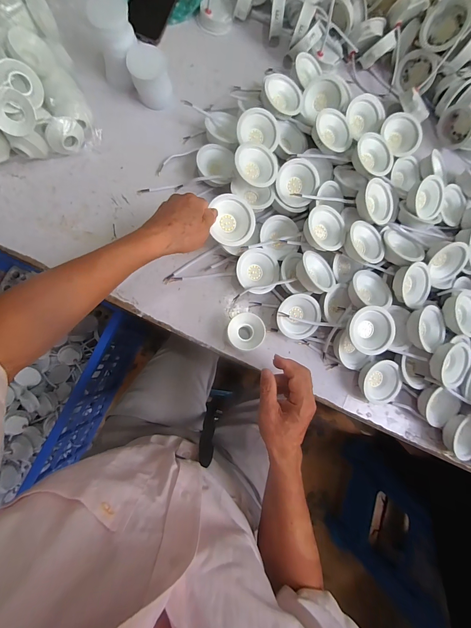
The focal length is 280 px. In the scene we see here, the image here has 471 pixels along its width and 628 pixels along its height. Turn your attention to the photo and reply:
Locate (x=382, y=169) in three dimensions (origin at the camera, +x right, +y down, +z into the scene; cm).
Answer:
(24.7, -24.1, 47.6)

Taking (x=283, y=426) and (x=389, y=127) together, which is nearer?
(x=283, y=426)

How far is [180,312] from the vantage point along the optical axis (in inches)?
18.37

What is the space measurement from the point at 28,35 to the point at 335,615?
85.9 cm

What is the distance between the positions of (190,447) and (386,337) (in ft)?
1.160

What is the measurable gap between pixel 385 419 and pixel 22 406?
1.000 m

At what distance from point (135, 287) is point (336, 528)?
46.52 inches

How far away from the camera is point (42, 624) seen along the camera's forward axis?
0.160m

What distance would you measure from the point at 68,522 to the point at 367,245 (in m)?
0.498

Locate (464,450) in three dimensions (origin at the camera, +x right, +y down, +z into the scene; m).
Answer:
(0.364, 0.216, 0.451)

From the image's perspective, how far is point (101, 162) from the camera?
486mm

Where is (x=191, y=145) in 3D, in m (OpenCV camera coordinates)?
(-0.078, -0.301, 0.508)

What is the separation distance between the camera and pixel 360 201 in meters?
0.451

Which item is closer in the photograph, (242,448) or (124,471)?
(124,471)

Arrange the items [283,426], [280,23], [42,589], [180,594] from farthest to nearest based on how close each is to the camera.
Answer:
[280,23] → [283,426] → [180,594] → [42,589]

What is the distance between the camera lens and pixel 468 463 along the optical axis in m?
0.464

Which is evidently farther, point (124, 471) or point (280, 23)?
point (280, 23)

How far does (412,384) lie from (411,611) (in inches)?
29.69

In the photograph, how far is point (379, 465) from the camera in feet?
3.149

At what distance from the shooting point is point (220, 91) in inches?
21.10

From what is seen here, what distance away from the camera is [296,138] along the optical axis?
505mm

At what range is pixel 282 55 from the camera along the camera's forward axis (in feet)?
1.814

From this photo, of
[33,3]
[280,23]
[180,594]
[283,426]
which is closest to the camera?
[180,594]
